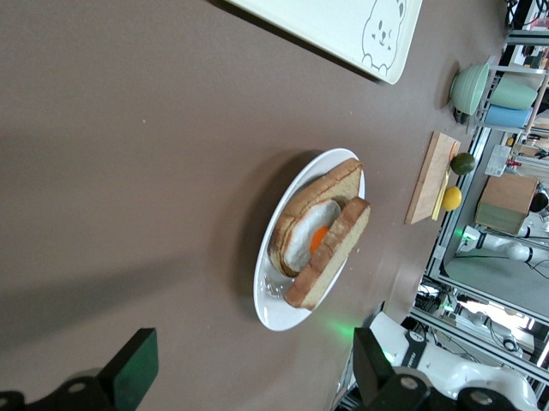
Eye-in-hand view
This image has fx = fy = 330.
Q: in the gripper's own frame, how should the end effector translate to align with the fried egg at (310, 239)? Correction is 0.044 metres to the right and 0.015 metres up.
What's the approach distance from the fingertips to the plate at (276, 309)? Something like 0.198 metres.
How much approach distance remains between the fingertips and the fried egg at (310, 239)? About 0.185 metres, forward only.
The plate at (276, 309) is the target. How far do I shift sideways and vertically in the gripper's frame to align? The in-plane displacement from the gripper axis to the plate at (276, 309) amounts to 0.009 metres to the right and 0.066 metres down.
